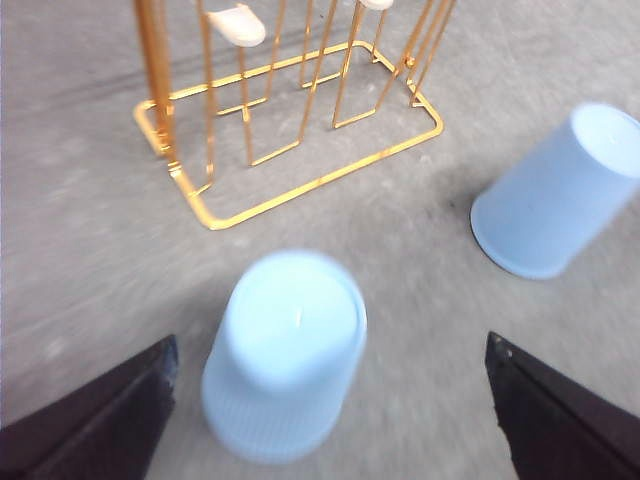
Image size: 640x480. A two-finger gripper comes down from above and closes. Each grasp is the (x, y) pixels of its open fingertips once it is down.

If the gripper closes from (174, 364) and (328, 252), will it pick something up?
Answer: Yes

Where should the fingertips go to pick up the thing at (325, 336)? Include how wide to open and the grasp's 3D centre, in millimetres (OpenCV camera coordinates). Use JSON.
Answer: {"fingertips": [[199, 327], [368, 388]], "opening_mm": 79, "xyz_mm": [-21, 52, 200]}

